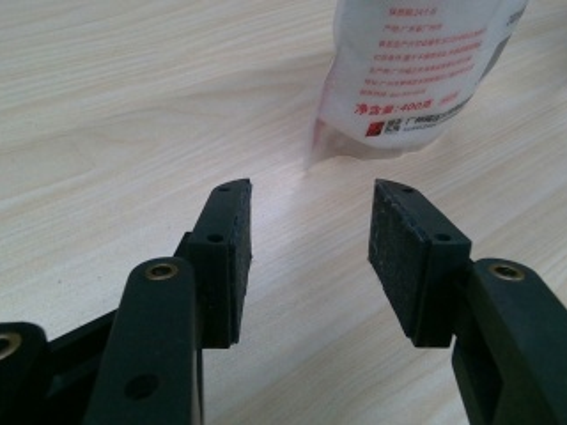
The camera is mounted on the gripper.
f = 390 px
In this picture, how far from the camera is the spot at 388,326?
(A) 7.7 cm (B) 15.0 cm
B
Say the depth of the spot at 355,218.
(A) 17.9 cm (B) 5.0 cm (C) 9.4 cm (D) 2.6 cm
A
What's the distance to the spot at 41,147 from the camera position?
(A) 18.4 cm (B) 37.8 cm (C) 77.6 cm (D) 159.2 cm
A
